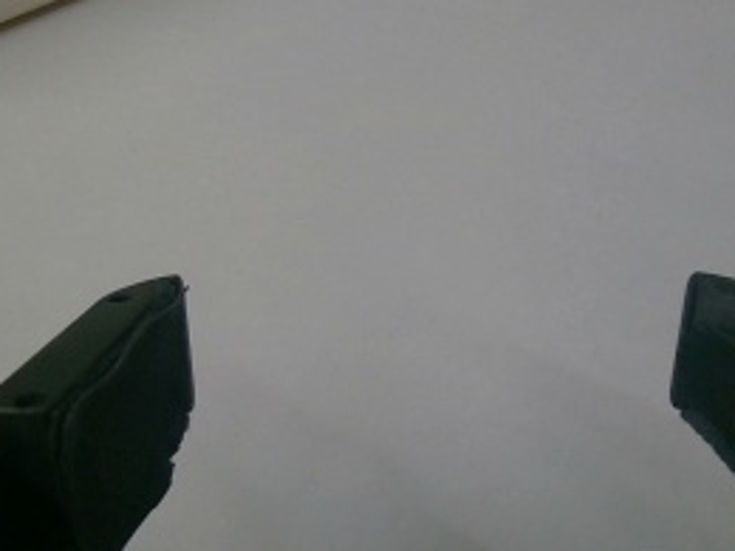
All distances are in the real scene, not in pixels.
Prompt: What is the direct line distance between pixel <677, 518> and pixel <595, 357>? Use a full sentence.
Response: Pixel <677, 518> and pixel <595, 357> are 44mm apart.

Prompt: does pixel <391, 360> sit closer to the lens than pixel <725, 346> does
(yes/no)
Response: no

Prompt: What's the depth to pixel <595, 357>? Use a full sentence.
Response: The camera sees pixel <595, 357> at a depth of 161mm.

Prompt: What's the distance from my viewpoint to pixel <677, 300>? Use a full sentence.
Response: The distance between the camera and pixel <677, 300> comes out to 174mm.

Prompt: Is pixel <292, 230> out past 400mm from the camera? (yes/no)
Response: no

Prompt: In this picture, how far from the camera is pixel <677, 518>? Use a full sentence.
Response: The picture puts pixel <677, 518> at a depth of 130mm.

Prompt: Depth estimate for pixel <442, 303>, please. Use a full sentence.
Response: The camera sees pixel <442, 303> at a depth of 178mm.

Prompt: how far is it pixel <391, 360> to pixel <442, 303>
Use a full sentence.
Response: As the crow flies, pixel <391, 360> to pixel <442, 303> is 25mm.

